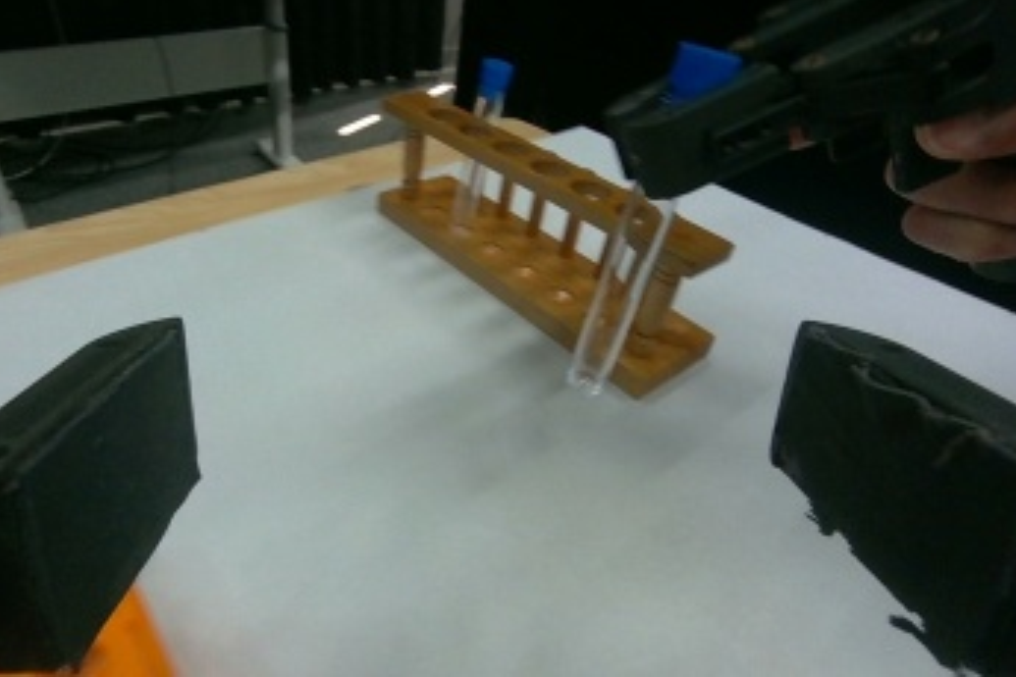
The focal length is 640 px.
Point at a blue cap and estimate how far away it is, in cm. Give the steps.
Location: (708, 66)
Edges: (674, 69), (728, 82)
Apparent size = sqrt((728 - 674)^2 + (82 - 69)^2) = 56 px
True size ≈ 1.5 cm
Depth = focal length * true size / apparent size = 640 * 1.5 / 56 = 17.1 cm
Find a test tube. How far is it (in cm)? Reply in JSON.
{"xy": [496, 69], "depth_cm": 36.9}
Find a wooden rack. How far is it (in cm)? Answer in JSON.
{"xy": [525, 263], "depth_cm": 40.9}
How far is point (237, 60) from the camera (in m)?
1.721
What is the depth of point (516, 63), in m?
1.455
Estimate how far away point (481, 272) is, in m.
0.406
